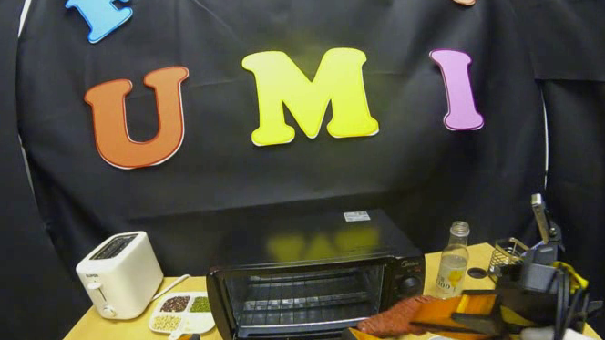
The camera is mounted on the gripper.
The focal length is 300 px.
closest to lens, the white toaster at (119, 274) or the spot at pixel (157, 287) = the white toaster at (119, 274)
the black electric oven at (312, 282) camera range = 53.4 cm
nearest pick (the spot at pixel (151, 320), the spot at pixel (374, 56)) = the spot at pixel (151, 320)
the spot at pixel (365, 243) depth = 41.7 cm
